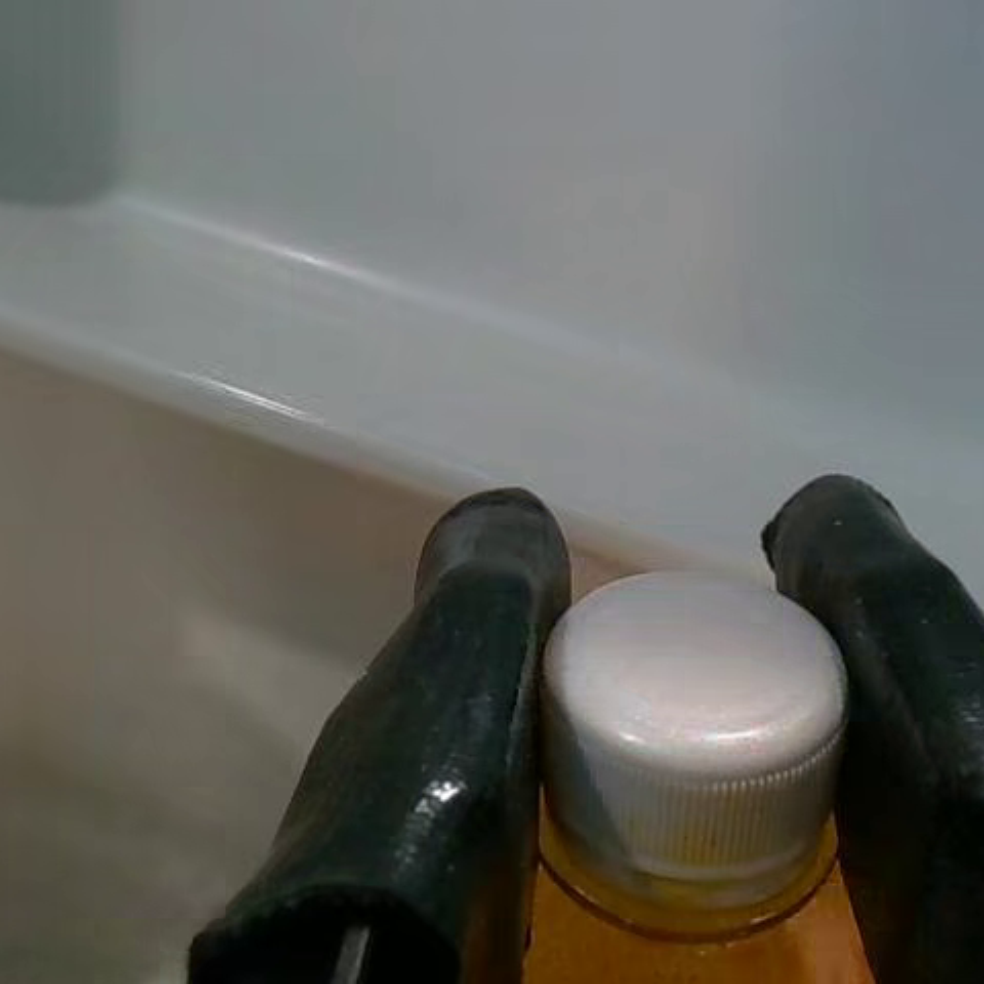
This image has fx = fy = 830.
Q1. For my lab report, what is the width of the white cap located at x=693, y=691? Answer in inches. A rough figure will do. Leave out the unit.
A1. 1

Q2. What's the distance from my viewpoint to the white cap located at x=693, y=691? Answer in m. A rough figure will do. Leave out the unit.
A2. 0.07

